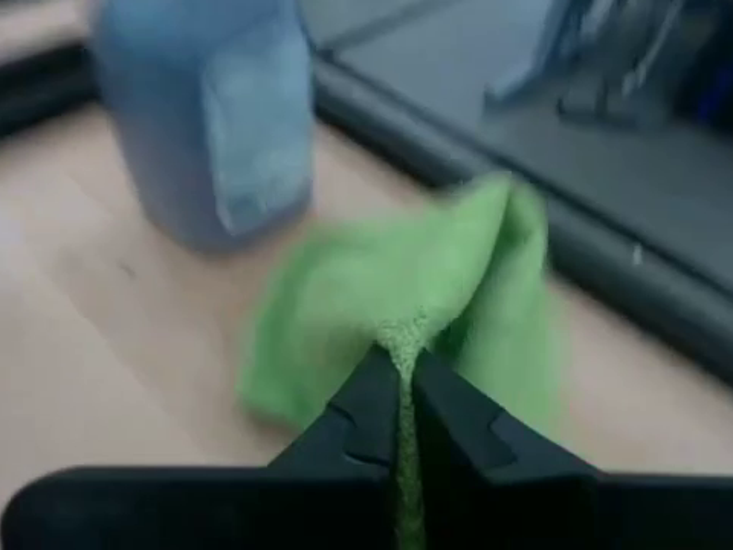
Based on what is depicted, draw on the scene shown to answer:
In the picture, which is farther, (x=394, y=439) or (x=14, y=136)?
(x=14, y=136)

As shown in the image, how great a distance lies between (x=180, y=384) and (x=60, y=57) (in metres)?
0.281

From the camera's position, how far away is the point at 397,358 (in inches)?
3.78

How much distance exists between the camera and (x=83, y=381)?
0.228 meters

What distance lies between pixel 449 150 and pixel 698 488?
1.031ft

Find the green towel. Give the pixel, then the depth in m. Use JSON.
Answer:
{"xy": [402, 339], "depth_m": 0.103}

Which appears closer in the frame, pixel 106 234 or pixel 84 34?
pixel 106 234

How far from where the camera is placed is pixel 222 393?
0.756ft

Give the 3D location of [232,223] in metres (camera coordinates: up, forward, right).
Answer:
(0.027, 0.261, -0.071)

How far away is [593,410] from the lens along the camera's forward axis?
242 mm

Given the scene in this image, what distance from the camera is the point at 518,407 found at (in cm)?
21.2

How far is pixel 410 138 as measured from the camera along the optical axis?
0.331 meters

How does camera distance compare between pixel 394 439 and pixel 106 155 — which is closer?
pixel 394 439

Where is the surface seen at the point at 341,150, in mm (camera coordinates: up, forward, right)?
(85, 342, -18)

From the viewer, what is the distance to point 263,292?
0.876ft

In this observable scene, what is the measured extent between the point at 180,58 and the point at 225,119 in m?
0.030

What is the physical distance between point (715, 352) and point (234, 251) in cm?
26.2

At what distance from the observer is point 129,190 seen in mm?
303

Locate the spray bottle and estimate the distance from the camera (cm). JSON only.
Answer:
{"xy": [211, 113], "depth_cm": 20.8}
